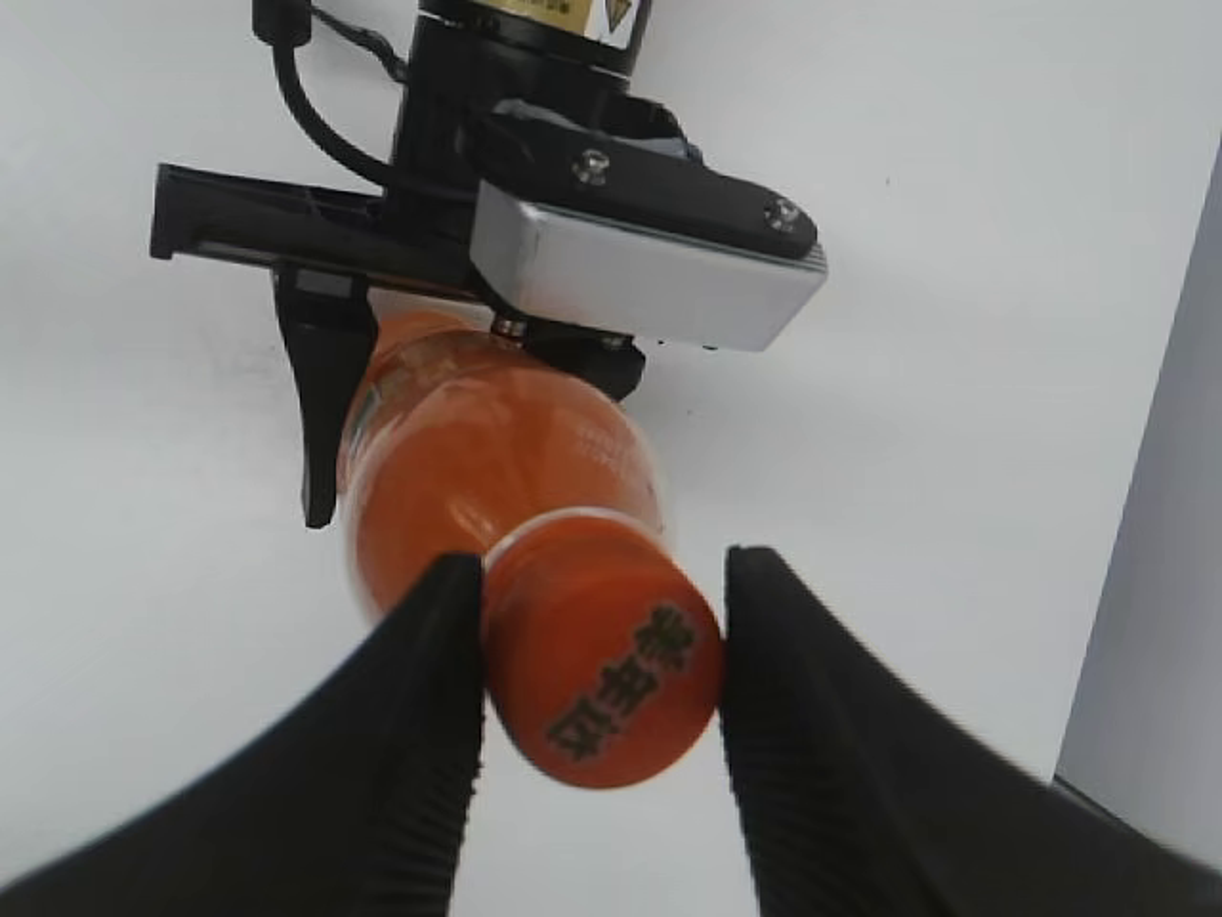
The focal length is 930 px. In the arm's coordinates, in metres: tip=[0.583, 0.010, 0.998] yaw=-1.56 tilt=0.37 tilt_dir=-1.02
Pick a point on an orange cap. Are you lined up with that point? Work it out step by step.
Orange cap: at (608, 681)
Where the gripper would land: (608, 625)
Gap right in the image: about -0.004 m
Gap up in the image: about -0.001 m
Image right, in the arm's axes = (cos(yaw), sin(yaw)) = (cos(-1.56), sin(-1.56)) = (0.011, -1.000)
Image up, in the arm's axes = (-sin(yaw), cos(yaw)) = (1.000, 0.011)
Move = gap right * image right + gap up * image up = -0.004 * (0.011, -1.000) + (-0.001) * (1.000, 0.011) = (-0.001, 0.004) m
Target = tip + move = (0.583, 0.010) + (-0.001, 0.004) = (0.582, 0.014) m
Distance to move = sqrt((-0.001)^2 + 0.004^2) = 0.004 m
Lined up (within 0.02 m)? 0.004 < 0.02, so yes
